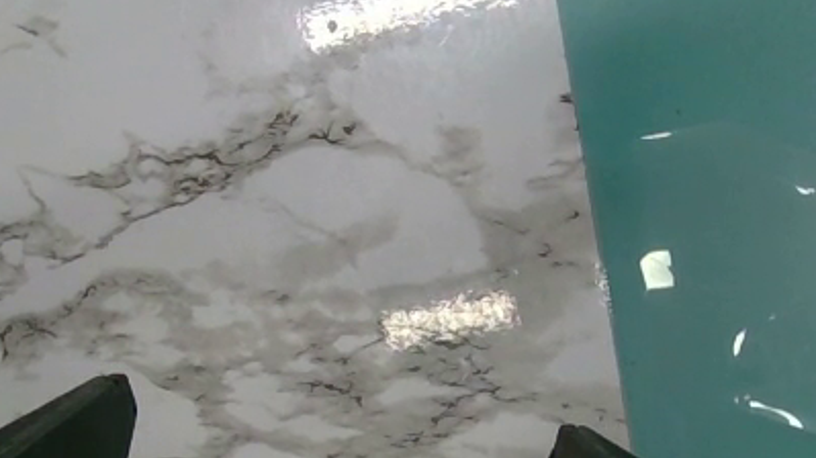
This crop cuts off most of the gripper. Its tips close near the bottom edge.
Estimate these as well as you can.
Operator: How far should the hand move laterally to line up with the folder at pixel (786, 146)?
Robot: Right: 12.7 cm
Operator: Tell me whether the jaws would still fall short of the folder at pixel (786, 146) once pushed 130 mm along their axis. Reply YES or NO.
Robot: NO
